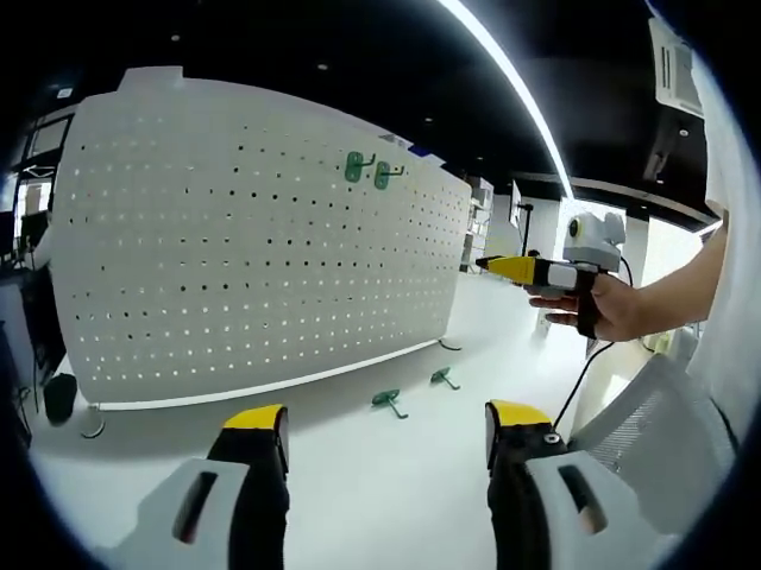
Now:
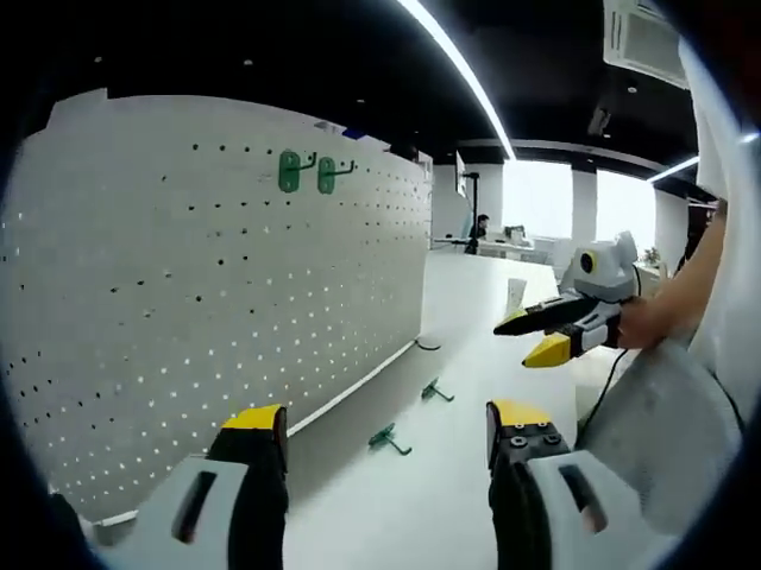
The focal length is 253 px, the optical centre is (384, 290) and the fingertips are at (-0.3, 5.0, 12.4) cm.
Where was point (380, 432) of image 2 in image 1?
[384, 394]
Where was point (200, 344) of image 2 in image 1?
[237, 299]
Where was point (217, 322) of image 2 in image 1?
[257, 285]
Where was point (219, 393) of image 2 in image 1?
[243, 341]
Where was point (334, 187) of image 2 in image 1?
[387, 185]
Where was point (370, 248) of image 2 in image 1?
[411, 245]
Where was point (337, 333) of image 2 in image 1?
[362, 317]
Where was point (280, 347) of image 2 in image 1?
[304, 319]
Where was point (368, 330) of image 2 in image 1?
[395, 320]
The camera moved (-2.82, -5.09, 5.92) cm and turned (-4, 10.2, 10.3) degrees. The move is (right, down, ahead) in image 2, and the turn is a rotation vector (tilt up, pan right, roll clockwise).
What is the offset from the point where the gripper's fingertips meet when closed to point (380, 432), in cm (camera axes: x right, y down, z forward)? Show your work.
Same point in image 1: (384, 394)
Lens distortion: too large to triangulate
Depth by eye ≈ 27.6 cm
Right of the camera ≈ -0.5 cm
Down from the camera ≈ 17.6 cm
Offset = (right, down, depth) − fingertips = (-0.5, 17.6, 27.6) − (-0.3, 5.0, 12.4) = (-0.2, 12.6, 15.2) cm
Is that point where the fingertips would close? no
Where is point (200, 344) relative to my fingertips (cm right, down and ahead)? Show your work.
Same point in image 1: (237, 299)
Lens distortion: too large to triangulate
Depth by eye ≈ 17.6 cm
Right of the camera ≈ -16.3 cm
Down from the camera ≈ 4.9 cm
Offset = (right, down, depth) − fingertips = (-16.3, 4.9, 17.6) − (-0.3, 5.0, 12.4) = (-16.0, -0.1, 5.2) cm
Is that point where the fingertips would close? no
